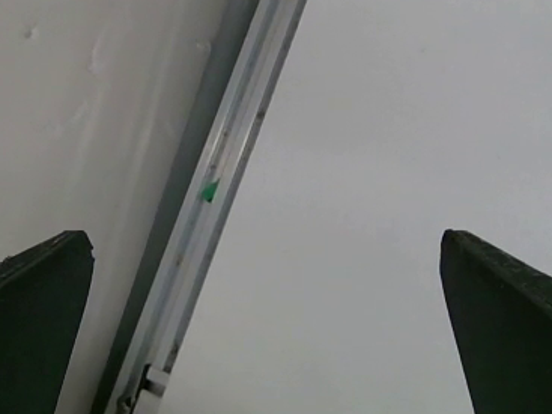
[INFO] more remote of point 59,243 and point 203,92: Point 203,92.
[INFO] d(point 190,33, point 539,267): 0.34 m.
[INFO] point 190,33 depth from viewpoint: 0.51 m.
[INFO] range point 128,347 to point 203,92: 0.23 m.
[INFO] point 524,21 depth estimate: 0.42 m.
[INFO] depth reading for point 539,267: 0.39 m.
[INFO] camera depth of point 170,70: 0.50 m.
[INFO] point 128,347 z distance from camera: 0.49 m.
